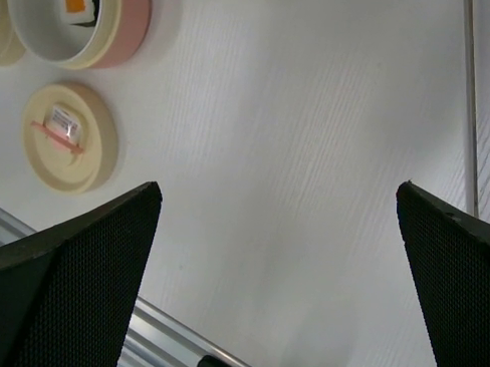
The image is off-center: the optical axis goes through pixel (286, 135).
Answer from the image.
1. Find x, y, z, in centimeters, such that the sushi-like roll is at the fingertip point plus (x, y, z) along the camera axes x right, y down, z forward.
(-17.5, -13.6, 18.8)
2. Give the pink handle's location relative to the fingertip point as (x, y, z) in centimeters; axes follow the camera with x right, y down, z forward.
(-20.6, -0.6, 24.0)
